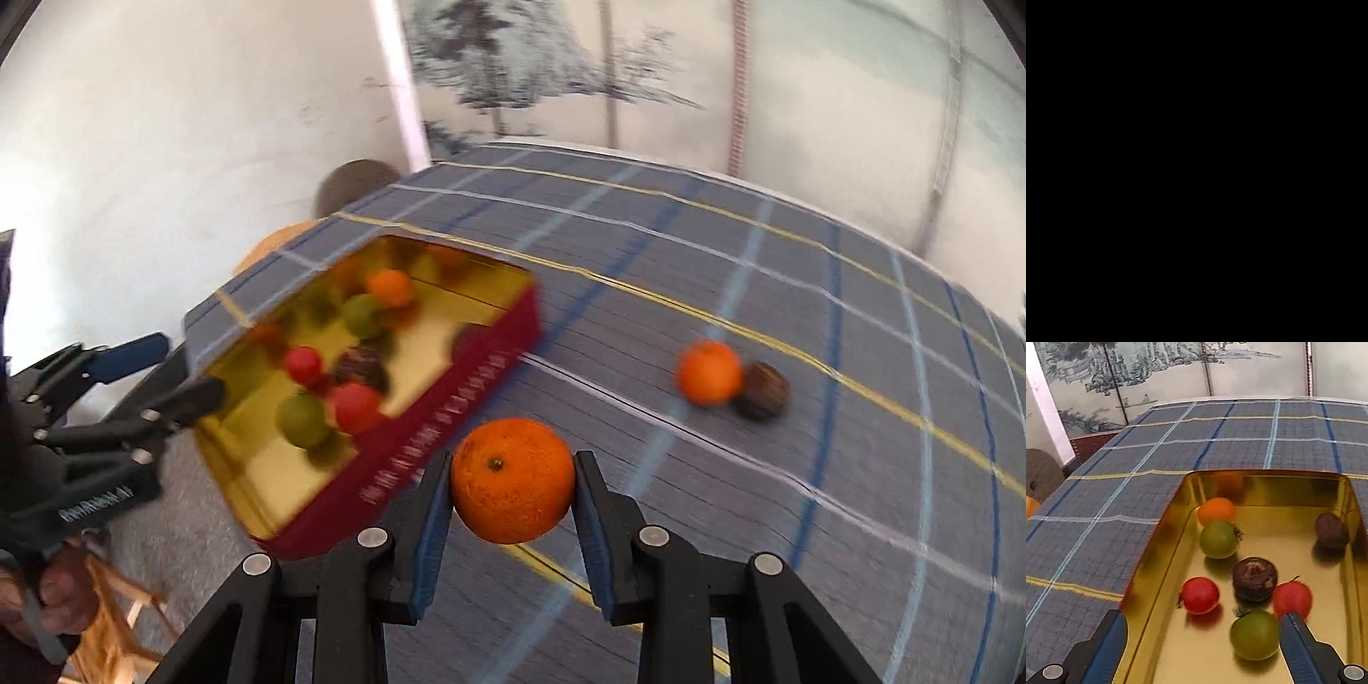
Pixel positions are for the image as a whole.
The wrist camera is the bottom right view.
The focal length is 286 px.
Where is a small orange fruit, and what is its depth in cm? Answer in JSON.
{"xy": [1217, 510], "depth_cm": 28.1}
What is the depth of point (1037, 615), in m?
0.256
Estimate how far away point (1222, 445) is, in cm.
45.2
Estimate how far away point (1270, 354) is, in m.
0.867
